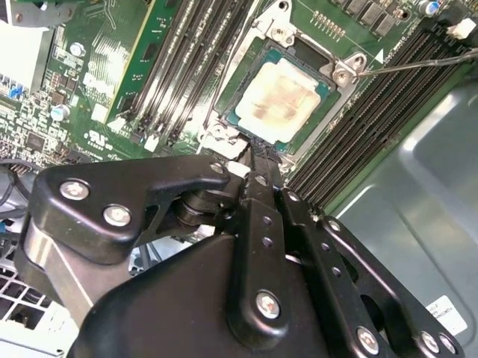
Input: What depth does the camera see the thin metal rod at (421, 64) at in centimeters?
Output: The thin metal rod at (421, 64) sits 16.7 cm from the camera.
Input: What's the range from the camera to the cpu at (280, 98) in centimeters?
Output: Looking through the camera, the cpu at (280, 98) is about 18.3 cm away.
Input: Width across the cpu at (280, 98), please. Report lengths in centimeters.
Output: The estimated width of the cpu at (280, 98) is 4.3 cm.
